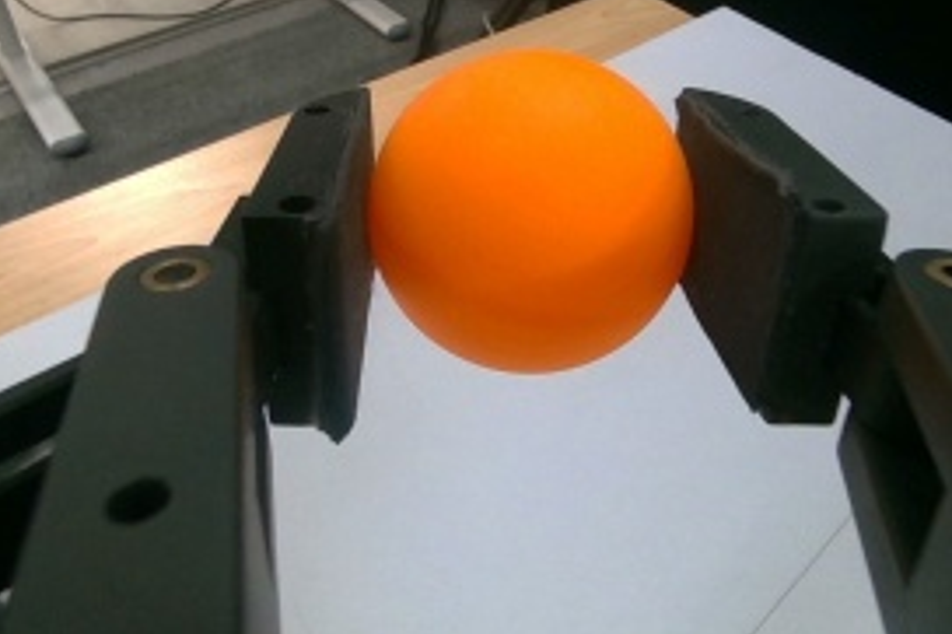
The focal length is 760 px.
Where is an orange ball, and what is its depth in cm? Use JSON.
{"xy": [530, 194], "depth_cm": 9.7}
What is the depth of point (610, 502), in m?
0.31
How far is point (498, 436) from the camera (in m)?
0.33
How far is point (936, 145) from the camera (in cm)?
51.5
